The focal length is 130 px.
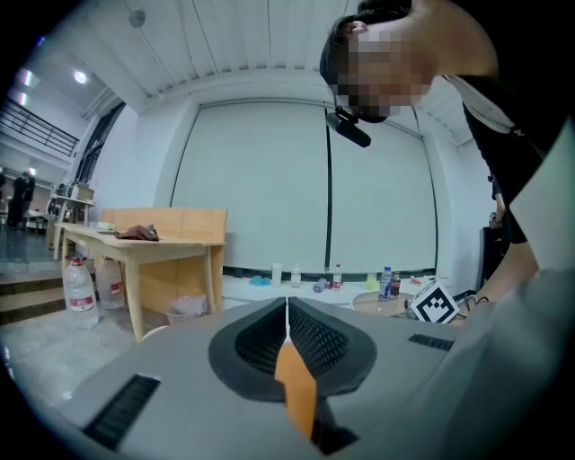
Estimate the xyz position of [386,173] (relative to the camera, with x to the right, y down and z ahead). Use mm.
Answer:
(1192, -676, 1333)

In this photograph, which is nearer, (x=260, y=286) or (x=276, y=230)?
(x=260, y=286)

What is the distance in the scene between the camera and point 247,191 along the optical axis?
1.283 meters

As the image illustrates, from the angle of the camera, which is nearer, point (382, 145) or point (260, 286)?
point (260, 286)

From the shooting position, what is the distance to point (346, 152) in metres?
1.332

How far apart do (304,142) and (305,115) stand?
44.6 centimetres

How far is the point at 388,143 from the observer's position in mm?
1372

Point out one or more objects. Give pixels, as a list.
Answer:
- wooden table (154,246)
- pillow (296,391)

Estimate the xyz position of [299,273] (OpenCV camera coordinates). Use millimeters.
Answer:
(109, 370, 1120)

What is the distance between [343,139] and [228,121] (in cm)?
142.0

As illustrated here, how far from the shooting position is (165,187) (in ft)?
3.836

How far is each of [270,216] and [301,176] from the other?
511 millimetres

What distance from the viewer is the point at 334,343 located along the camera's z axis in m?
0.056

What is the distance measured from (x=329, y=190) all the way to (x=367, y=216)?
48.2 cm

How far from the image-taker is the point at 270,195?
128.3cm

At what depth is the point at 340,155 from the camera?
132.6 cm

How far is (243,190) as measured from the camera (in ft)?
4.211
